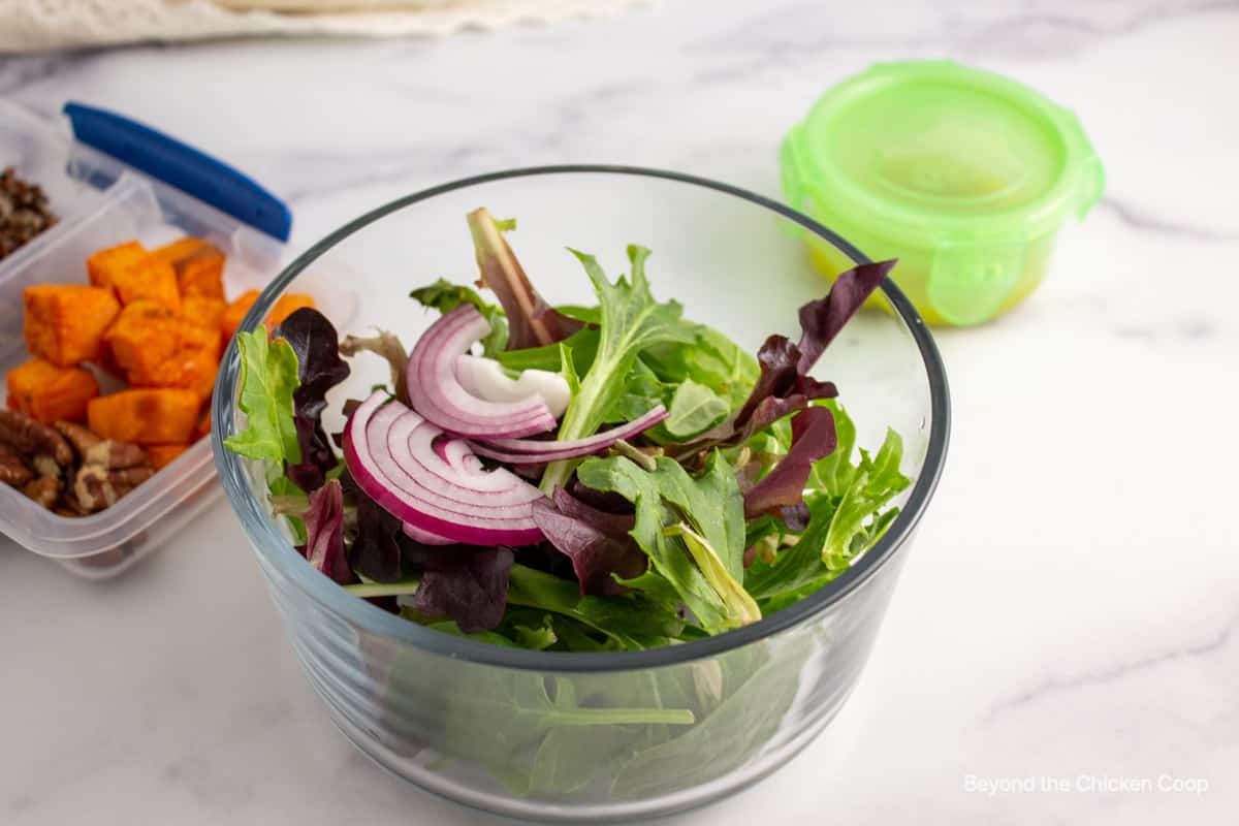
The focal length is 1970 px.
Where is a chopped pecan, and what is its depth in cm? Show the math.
Location: (100, 447)
Edge pixels: (52, 424), (145, 464)
Size in the image = √((145 − 52)² + (464 − 424)²) = 101 px
True size ≈ 2.8 cm
Distance = focal length × true size / size in the image = 1970 × 2.8 / 101 = 54.6 cm
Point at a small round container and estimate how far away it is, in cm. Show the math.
Location: (942, 182)
Edge pixels: (783, 143), (1083, 215)
Size in the image = √((1083 − 783)² + (215 − 143)²) = 309 px
True size ≈ 9.7 cm
Distance = focal length × true size / size in the image = 1970 × 9.7 / 309 = 61.8 cm
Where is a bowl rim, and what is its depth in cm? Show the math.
Location: (568, 659)
Edge pixels: (221, 476), (944, 446)
Size in the image = √((944 − 221)² + (476 − 446)²) = 724 px
True size ≈ 15.7 cm
Distance = focal length × true size / size in the image = 1970 × 15.7 / 724 = 42.7 cm
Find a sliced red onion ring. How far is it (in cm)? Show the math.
Location: (434, 478)
Edge pixels: (345, 429), (540, 540)
Size in the image = √((540 − 345)² + (540 − 429)²) = 224 px
True size ≈ 5.2 cm
Distance = focal length × true size / size in the image = 1970 × 5.2 / 224 = 45.7 cm
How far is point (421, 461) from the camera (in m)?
0.461
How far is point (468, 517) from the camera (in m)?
0.448
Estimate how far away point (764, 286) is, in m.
0.555
